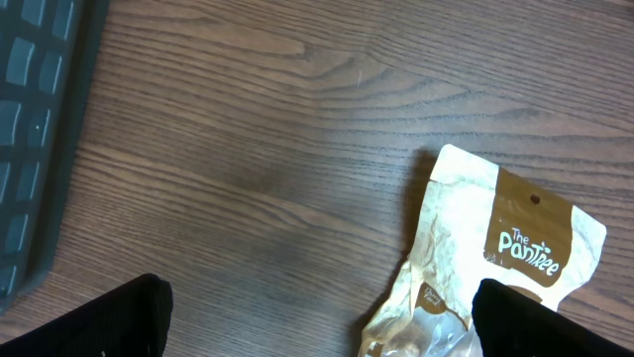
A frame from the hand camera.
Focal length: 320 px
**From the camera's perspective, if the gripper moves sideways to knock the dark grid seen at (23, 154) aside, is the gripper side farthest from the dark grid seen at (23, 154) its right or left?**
right

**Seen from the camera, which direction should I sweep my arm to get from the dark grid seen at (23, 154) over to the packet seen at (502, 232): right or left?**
right

